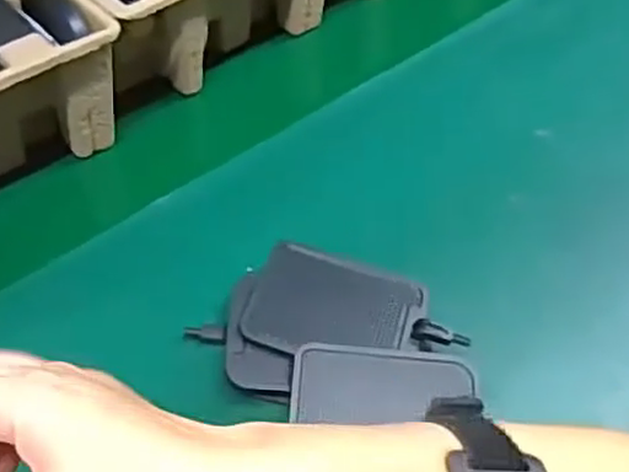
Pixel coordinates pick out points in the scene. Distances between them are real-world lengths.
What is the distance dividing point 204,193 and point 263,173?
5.7 centimetres

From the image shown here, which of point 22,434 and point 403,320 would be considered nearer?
point 22,434

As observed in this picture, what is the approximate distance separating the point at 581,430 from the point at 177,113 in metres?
0.425

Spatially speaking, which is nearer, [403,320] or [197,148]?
[403,320]

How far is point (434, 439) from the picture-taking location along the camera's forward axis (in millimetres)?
279

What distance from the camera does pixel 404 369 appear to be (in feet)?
1.427

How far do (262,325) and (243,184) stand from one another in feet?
0.515

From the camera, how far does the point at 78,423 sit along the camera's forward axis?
0.793ft

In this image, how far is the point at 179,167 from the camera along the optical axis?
64.1cm

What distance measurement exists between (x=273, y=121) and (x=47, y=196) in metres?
0.227

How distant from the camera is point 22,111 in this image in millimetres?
513

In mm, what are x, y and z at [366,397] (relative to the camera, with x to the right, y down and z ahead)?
(26, 87, 425)

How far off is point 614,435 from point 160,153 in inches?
16.86

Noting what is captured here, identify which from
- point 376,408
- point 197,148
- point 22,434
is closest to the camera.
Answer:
point 22,434

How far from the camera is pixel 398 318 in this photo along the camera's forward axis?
0.464m

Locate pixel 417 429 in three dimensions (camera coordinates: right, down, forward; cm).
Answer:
(3.5, 6.7, 27.9)

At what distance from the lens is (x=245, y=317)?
452 millimetres

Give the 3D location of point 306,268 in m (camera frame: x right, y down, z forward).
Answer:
(-0.006, 0.020, 0.475)

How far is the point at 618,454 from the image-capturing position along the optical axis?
29.3cm

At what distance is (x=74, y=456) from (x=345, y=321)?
239mm

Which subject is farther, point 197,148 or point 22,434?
point 197,148

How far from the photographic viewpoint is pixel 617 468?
0.289m

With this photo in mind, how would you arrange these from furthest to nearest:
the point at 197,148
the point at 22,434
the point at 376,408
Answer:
the point at 197,148 > the point at 376,408 > the point at 22,434
